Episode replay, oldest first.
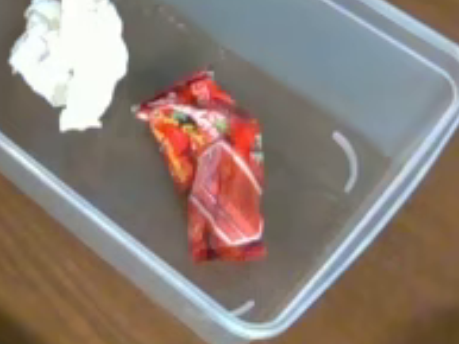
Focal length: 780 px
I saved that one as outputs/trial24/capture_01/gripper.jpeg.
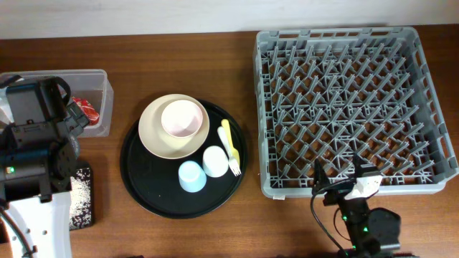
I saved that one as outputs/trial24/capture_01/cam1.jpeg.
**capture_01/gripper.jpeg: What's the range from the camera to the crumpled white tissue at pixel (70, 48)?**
I'd estimate 18.2 inches.

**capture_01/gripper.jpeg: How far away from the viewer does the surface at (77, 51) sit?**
Depth: 18.1 inches.

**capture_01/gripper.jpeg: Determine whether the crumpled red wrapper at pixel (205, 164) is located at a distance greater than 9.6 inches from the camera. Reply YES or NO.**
YES.

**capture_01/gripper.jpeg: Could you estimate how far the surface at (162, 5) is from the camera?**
I'd estimate 20.8 inches.

